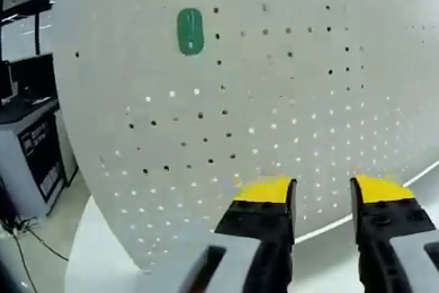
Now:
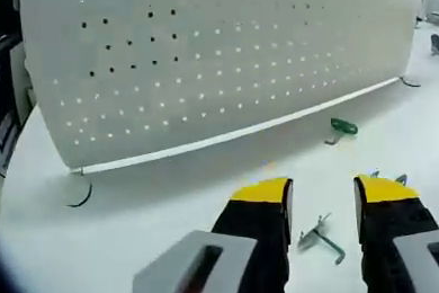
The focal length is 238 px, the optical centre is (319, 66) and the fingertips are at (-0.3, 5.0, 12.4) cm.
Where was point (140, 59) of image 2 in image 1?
[194, 157]
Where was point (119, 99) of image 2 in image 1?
[177, 193]
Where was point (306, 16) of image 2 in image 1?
[350, 113]
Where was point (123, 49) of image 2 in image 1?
[176, 149]
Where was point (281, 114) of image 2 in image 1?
[341, 211]
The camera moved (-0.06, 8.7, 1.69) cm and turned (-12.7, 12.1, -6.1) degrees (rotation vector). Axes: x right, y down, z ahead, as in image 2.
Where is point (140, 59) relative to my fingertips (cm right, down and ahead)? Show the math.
In image 1: (194, 157)
Lens distortion: too large to triangulate
Depth by eye ≈ 19.7 cm
Right of the camera ≈ -18.6 cm
Down from the camera ≈ -0.7 cm
Offset = (right, down, depth) - fingertips = (-18.6, -0.7, 19.7) - (-0.3, 5.0, 12.4) = (-18.3, -5.7, 7.3) cm
Between the fingers? no
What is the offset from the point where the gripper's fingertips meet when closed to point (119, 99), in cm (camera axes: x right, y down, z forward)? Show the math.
In image 1: (177, 193)
Lens distortion: too large to triangulate
Depth by eye ≈ 19.0 cm
Right of the camera ≈ -21.7 cm
Down from the camera ≈ 3.6 cm
Offset = (right, down, depth) - fingertips = (-21.7, 3.6, 19.0) - (-0.3, 5.0, 12.4) = (-21.4, -1.4, 6.6) cm
Between the fingers? no
